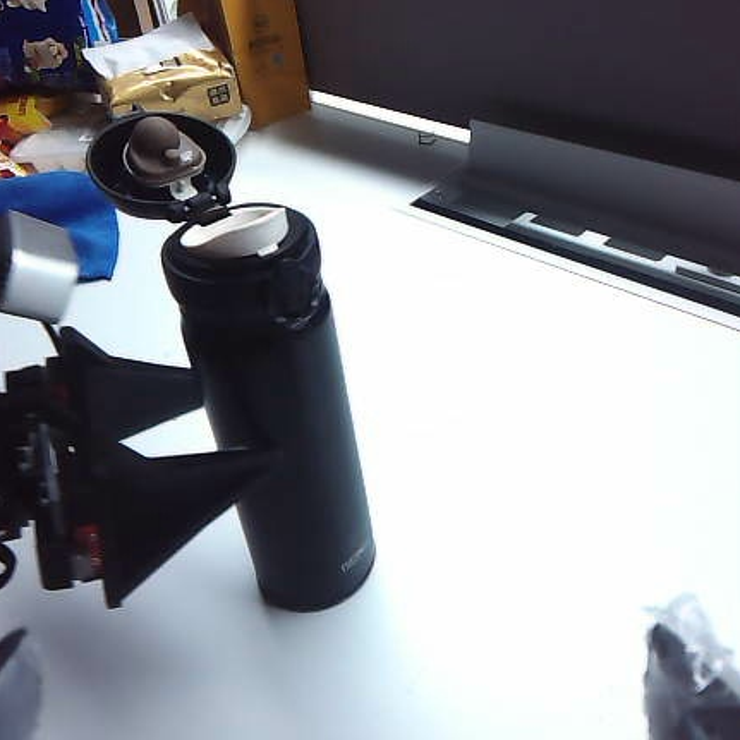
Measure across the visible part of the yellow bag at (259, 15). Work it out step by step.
Physical size ≈ 11.2 cm
Endpoints: (201, 25), (296, 9)
Size in the image = √((296 − 201)² + (25 − 9)²) = 96 px
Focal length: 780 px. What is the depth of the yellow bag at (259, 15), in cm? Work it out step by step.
Depth = focal length × physical size ÷ size in the image = 780 × 11.2 ÷ 96 = 91.0 cm
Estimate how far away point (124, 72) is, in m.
0.849
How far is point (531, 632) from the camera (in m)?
0.381
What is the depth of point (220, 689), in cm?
37.0
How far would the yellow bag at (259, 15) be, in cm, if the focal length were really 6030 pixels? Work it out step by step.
Depth = focal length × physical size ÷ size in the image = 6030 × 11.2 ÷ 96 = 703.5 cm
